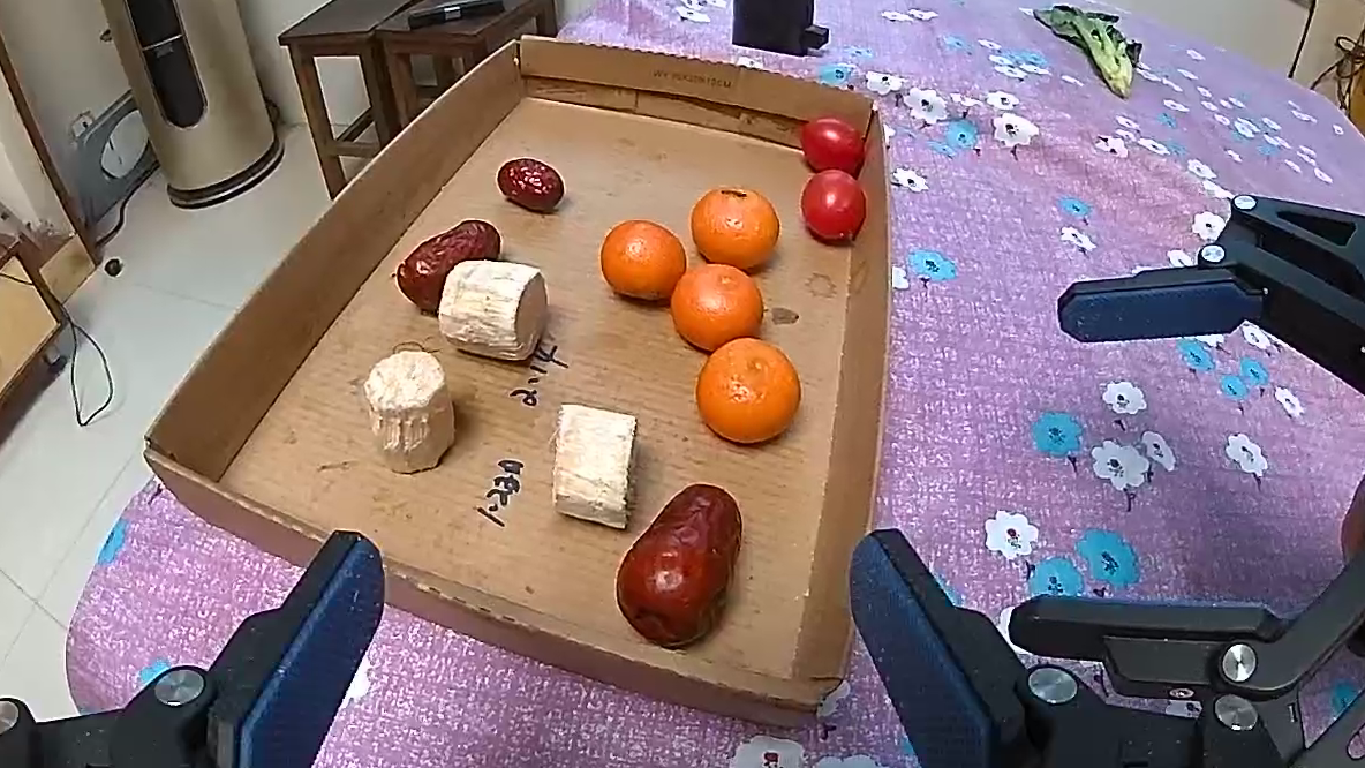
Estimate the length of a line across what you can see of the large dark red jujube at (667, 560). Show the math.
Physical size ≈ 2.8 cm
Endpoints: (628, 550), (733, 579)
Size in pixels = √((733 − 628)² + (579 − 550)²) = 109 px
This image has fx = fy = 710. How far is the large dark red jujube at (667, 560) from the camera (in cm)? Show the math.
Distance = focal length × physical size / size in pixels = 710 × 2.8 / 109 = 18.2 cm
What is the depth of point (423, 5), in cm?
137.6
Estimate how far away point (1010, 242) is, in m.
0.315
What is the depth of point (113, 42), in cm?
152.9
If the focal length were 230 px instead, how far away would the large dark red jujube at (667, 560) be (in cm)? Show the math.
Distance = focal length × physical size / size in pixels = 230 × 2.8 / 109 = 5.9 cm
